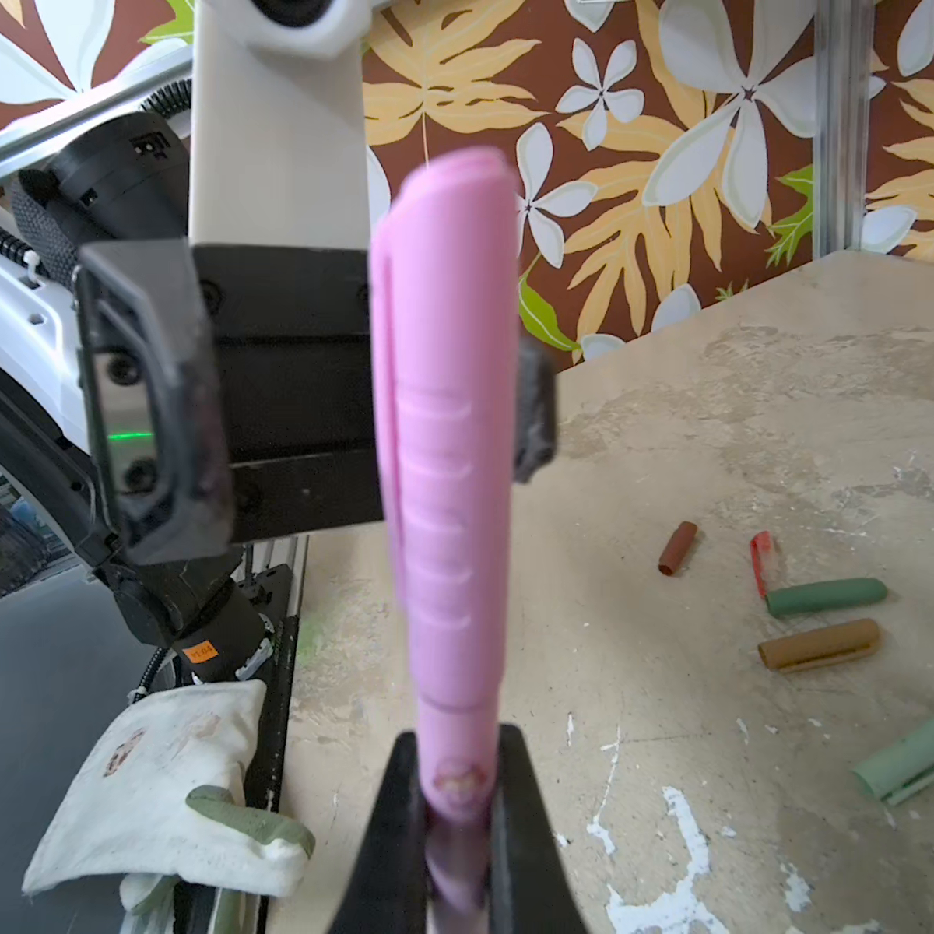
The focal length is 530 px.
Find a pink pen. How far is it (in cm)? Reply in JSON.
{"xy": [431, 222], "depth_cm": 4.7}
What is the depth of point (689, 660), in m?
0.31
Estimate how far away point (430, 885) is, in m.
0.08
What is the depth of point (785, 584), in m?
0.32
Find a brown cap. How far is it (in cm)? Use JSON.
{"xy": [851, 640], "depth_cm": 27.4}
